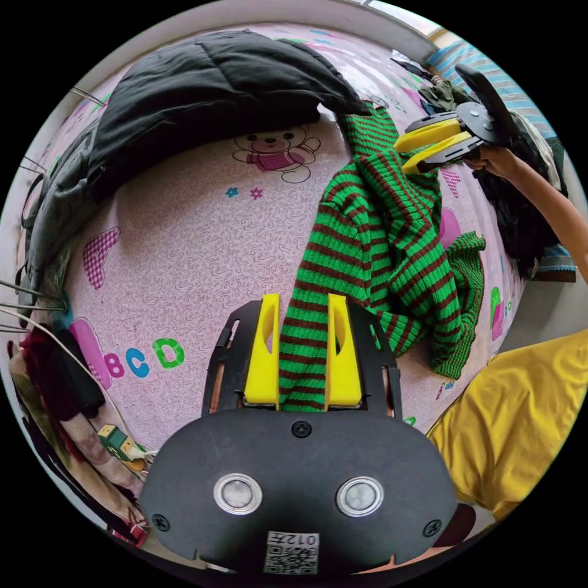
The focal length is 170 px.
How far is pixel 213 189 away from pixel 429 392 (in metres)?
0.486

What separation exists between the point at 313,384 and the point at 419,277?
0.181 meters

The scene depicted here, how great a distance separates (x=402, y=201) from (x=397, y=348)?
0.587 ft

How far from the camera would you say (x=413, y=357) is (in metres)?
0.233

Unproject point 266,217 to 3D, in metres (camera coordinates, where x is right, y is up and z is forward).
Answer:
(-0.035, 0.093, 0.182)

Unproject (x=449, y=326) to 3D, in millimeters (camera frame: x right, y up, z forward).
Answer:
(167, -30, 143)

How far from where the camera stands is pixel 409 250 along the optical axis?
0.553 feet

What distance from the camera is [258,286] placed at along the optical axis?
18.6 cm

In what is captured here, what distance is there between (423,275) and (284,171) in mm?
203

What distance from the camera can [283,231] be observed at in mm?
187

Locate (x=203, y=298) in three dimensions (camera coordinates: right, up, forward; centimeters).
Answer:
(-10.5, 0.1, 17.7)

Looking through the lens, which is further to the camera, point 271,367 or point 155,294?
point 155,294

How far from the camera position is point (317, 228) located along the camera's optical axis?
18.4cm

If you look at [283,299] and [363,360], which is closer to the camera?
[363,360]

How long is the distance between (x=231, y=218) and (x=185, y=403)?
0.806ft

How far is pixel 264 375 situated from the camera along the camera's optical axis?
7.0cm

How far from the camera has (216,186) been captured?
168 mm

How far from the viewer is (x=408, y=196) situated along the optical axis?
16.4 centimetres

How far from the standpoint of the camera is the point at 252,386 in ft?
0.216

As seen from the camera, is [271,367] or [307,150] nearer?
[271,367]

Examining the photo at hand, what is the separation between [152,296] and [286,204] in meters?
0.196
